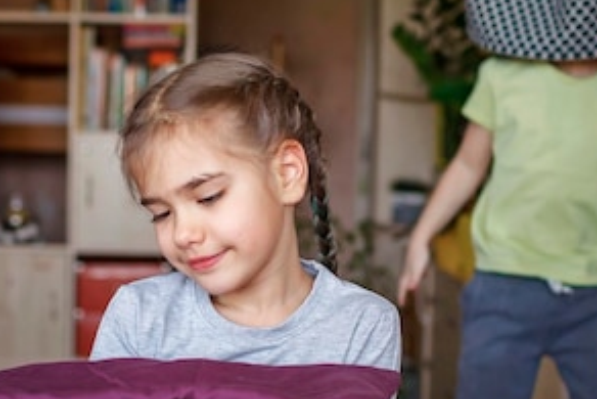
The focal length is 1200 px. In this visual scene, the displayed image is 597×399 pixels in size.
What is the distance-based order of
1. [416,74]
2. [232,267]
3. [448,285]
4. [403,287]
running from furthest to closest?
[416,74] → [448,285] → [403,287] → [232,267]

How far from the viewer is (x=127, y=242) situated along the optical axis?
14.5 feet

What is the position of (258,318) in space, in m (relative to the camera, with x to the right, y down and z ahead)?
(-0.05, 0.14, 1.39)

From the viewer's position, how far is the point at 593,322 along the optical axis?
2392 mm

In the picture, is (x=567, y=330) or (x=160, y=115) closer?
(x=160, y=115)

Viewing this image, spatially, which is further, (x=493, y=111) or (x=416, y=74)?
(x=416, y=74)

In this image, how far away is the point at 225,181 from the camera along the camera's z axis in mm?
1237

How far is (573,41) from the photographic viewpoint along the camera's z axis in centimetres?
227

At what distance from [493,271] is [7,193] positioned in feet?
9.79

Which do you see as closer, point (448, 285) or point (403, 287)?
point (403, 287)

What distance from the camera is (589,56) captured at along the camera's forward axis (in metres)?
2.29

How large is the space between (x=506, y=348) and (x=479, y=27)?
63cm

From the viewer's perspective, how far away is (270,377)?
1.00m

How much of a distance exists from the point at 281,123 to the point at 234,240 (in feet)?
0.53

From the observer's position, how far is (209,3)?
5.48 metres

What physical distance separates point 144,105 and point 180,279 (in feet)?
0.76

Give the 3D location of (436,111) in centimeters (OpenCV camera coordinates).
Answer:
(52, -33, 460)

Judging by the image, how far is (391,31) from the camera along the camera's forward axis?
471 centimetres

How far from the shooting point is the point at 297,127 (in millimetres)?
1361

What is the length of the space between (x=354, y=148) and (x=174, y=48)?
1.31 meters

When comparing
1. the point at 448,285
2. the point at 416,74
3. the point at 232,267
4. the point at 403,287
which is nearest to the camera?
the point at 232,267

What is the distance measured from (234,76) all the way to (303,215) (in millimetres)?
2852

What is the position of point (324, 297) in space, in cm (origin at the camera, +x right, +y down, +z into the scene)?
(3, 11, 141)
